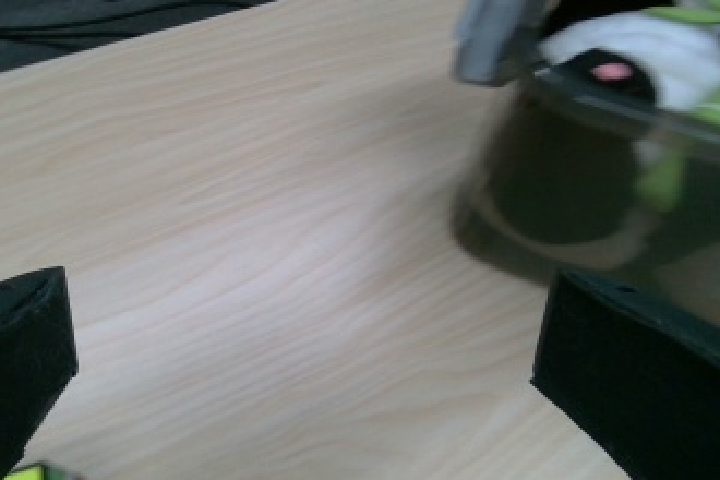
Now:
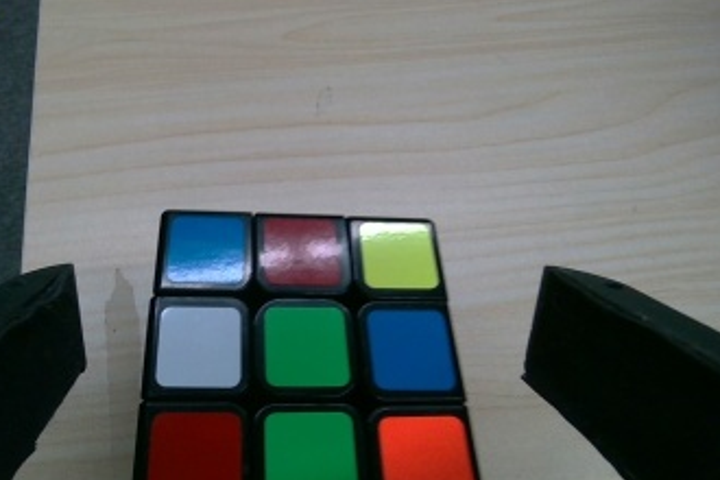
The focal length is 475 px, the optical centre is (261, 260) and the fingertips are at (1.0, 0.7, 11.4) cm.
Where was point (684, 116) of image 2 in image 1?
[308, 251]
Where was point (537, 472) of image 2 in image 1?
out of view
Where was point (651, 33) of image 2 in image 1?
[288, 186]
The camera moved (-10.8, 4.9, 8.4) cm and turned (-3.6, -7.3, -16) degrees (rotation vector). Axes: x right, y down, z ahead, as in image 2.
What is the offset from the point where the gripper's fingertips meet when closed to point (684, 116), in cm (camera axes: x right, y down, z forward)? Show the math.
Same point in image 1: (308, 251)
Lens distortion: small
Without the rotation = (308, 251) rotated by (3.6, 7.3, 16) degrees = (375, 243)
Disparity in x = 375 - 684 = -309 px
Pixels from centre = 375 - 261 = 114 px
Depth = (focal length × move right - pixels from centre × move ahead) / disparity = (475 × (-10.8) - 114 × 8.4) / (-309) = (-5130 - 957.6) / (-309) = -6087.6 / (-309) = 19.7 cm
Right of the camera ≈ 17.7 cm
Down from the camera ≈ -6.0 cm
From the fingertips = (right, down, depth) - fingertips = (17.7, -6.0, 19.7) - (1.0, 0.7, 11.4) = (16.7, -6.7, 8.3) cm
Between the fingers? no
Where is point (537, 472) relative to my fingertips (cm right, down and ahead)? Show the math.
Same point in image 1: out of view, so can't triangulate
Estimated depth ≈ 13.0 cm
Right of the camera = (x - centre x) × depth / focal length = (537 - 261) × 13.0 / 475 = 7.6 cm
Down from the camera = (y - centre y) × depth / focal length = (472 - 260) × 13.0 / 475 = 5.8 cm
From the fingertips = (right, down, depth) - fingertips = (7.6, 5.8, 13.0) - (1.0, 0.7, 11.4) = (6.6, 5.1, 1.6) cm
Between the fingers? no
